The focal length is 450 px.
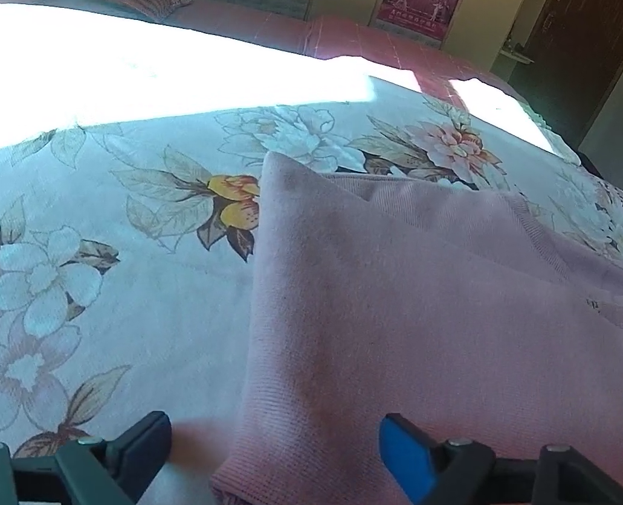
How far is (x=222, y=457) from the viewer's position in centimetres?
14.3

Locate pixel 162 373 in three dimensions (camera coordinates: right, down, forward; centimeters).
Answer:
(-5.7, 4.5, 16.1)

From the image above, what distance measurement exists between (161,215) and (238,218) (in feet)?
0.133

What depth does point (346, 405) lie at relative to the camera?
16.1 cm

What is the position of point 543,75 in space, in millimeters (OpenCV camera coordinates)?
(1648, -1309, 2736)

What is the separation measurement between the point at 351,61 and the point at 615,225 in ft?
3.338

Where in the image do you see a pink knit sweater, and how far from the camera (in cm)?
[409, 291], 21.4 cm

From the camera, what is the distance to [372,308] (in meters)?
0.199

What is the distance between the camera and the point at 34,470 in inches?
3.09

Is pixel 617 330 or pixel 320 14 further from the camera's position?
pixel 320 14

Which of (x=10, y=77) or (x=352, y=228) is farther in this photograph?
(x=10, y=77)

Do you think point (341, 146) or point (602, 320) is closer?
point (602, 320)

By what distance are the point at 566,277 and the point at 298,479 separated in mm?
244

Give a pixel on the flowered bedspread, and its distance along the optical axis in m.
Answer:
(16,267), 0.173 m

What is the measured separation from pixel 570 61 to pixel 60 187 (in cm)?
343.0

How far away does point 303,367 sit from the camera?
166 millimetres

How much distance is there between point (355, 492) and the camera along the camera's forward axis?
138 millimetres

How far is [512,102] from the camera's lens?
4.718ft

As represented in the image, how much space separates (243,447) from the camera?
141 mm
